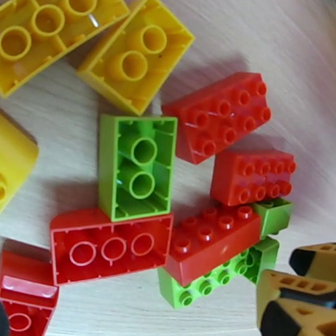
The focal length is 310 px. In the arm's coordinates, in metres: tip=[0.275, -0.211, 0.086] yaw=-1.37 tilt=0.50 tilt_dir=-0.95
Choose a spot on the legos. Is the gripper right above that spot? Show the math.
Legos: at (111, 246)
Spot straight below the gripper: (81, 244)
Gap right in the image ≈ 0.017 m
Gap up in the image ≈ -0.007 m
Image right, in the arm's axes = (cos(yaw), sin(yaw)) = (cos(-1.37), sin(-1.37)) = (0.199, -0.980)
Image up, in the arm's axes = (-sin(yaw), cos(yaw)) = (0.980, 0.199)
Move = gap right × image right + gap up × image up = 0.017 × (0.199, -0.980) + (-0.007) × (0.980, 0.199) = (-0.003, -0.018) m
Target = tip + move = (0.275, -0.211) + (-0.003, -0.018) = (0.272, -0.229) m
Distance to move = √((-0.003)² + (-0.018)²) = 0.018 m
Lined up (within 0.02 m)? 0.018 < 0.02, so yes
